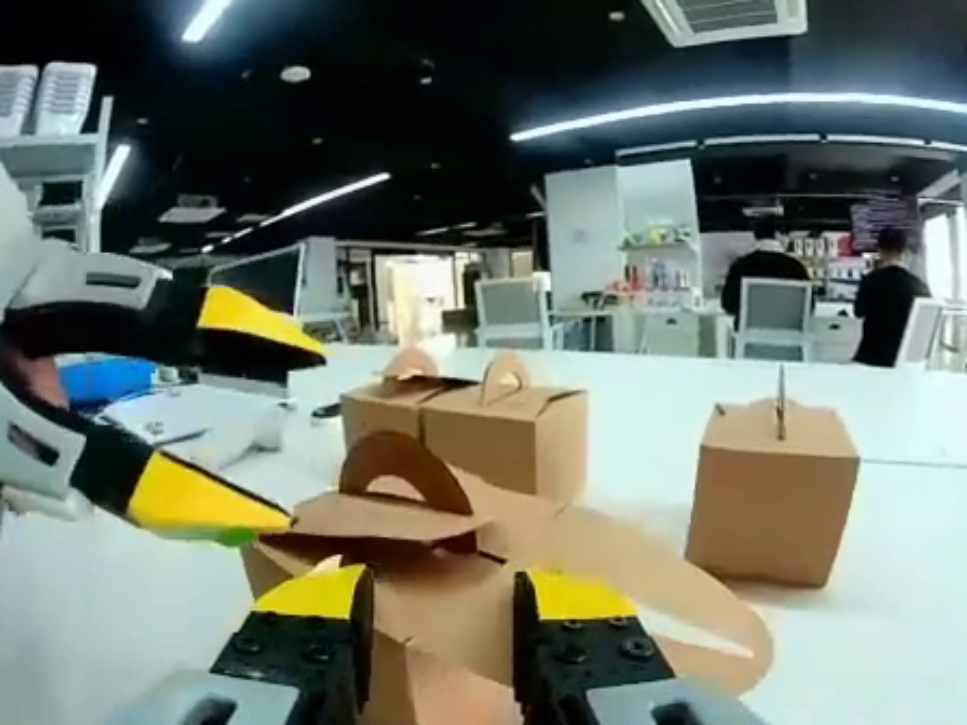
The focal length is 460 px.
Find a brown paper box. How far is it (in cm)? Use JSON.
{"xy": [510, 430], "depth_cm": 29.7}
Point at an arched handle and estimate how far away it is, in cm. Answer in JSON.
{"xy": [385, 454], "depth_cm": 16.8}
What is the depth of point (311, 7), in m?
1.992
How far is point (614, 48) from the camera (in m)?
2.379
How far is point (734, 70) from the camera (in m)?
2.306
